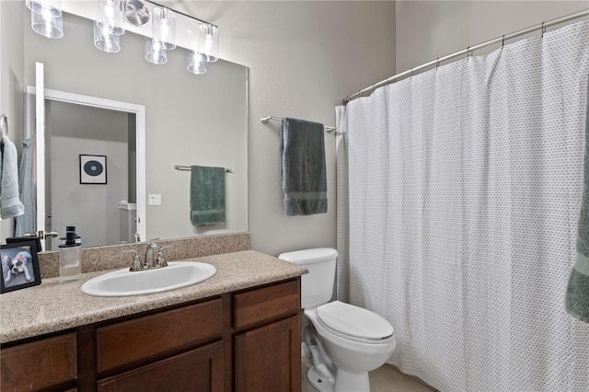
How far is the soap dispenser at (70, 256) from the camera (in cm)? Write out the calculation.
Endpoints: (69, 230), (69, 281)
True size: about 20.4 cm
Size in the image = 281 - 230 = 51 px
Focal length: about 290 px
Distance from the camera = focal length * true size / size in the image = 290 * 20.4 / 51 = 116.0 cm
